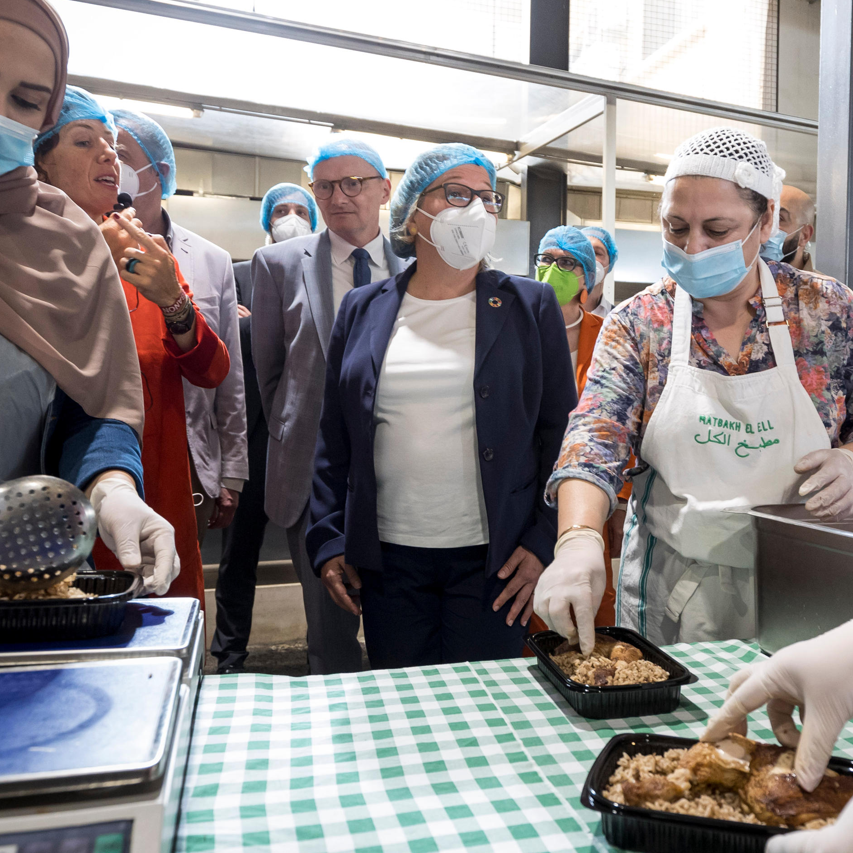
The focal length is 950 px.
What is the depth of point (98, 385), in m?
1.120
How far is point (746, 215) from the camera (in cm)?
129.7
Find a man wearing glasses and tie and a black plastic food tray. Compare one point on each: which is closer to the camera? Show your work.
Man wearing glasses and tie: at (305, 351), depth: about 192.9 cm
Black plastic food tray: at (683, 827), depth: about 61.7 cm
Comparison: 61.7 < 192.9
Closer: black plastic food tray
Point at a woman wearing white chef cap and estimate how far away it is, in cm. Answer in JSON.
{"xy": [717, 411], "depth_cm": 126.5}
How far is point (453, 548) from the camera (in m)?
1.463
